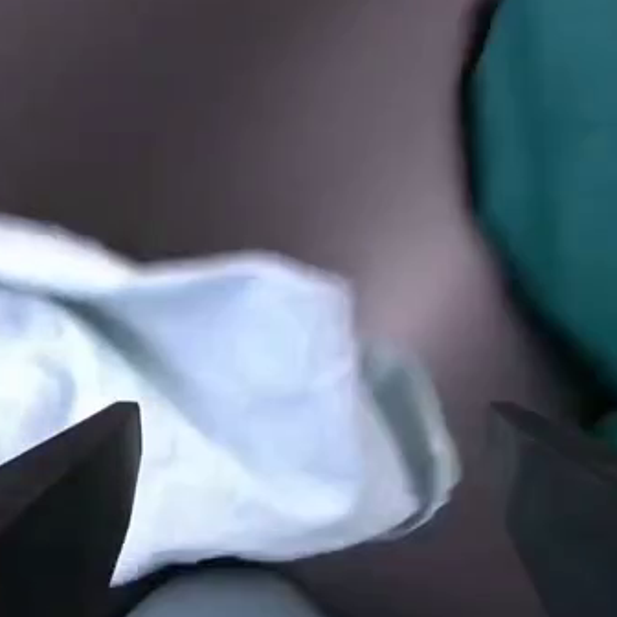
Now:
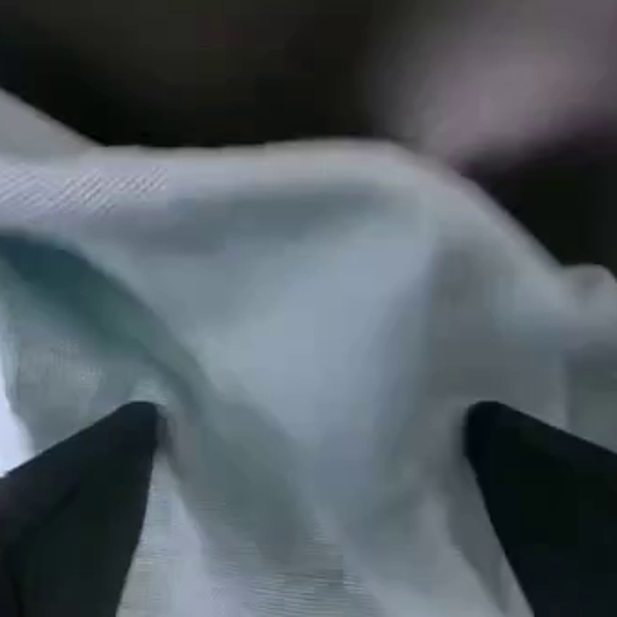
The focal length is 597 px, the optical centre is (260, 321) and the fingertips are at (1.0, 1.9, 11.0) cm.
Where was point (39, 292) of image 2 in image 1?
[114, 345]
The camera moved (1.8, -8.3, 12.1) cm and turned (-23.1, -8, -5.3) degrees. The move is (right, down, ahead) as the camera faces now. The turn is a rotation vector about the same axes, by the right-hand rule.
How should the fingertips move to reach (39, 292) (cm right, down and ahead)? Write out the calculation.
Same point in image 1: (114, 345)
Lens distortion: small
With the camera's turn undone = (114, 345) rotated by (23.1, 8, 5.3) degrees = (204, 86)
Shift in y = 86 - 292 = -206 px
Pixels from centre = 86 - 321 = -235 px
Depth = (focal length * move down - pixels from centre * move ahead) / shift = (597 * (-8.3) - (-235) * 12.1) / (-206) = (-4955.1 - (-2843.5)) / (-206) = -2111.6 / (-206) = 10.3 cm
Right of the camera = (x - centre x) * depth / focal length = (39 - 260) * 10.3 / 597 = -3.8 cm
Down from the camera = (y - centre y) * depth / focal length = (292 - 321) * 10.3 / 597 = -0.5 cm
From the fingertips = (right, down, depth) - fingertips = (-3.8, -0.5, 10.3) - (1.0, 1.9, 11.0) = (-4.8, -2.4, -0.7) cm
Between the fingers? no
